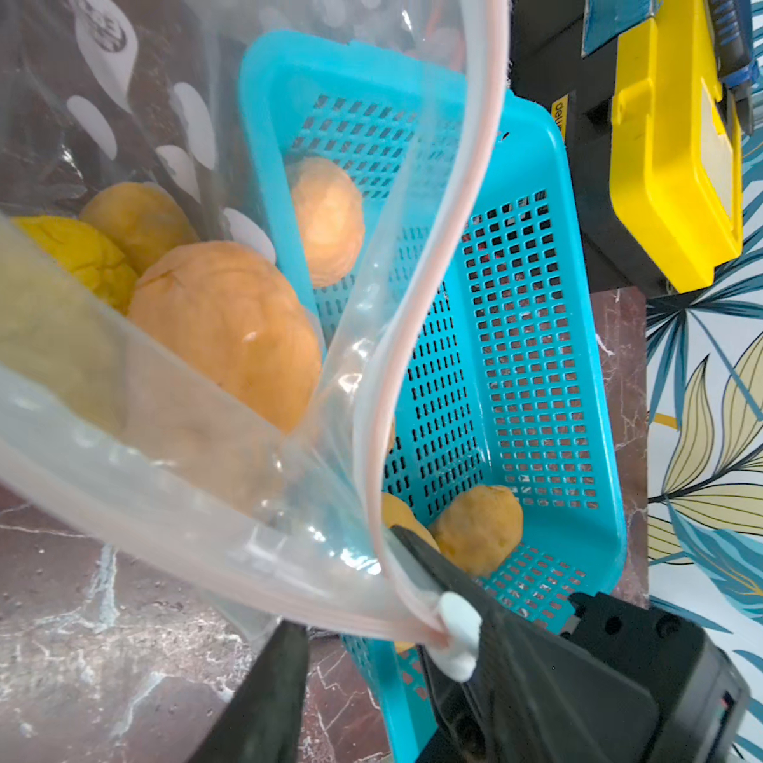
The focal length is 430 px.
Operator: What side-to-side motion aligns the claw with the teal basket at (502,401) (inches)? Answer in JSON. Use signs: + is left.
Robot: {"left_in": -4}
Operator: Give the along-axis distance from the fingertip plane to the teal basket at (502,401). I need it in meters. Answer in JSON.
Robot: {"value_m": 0.28}
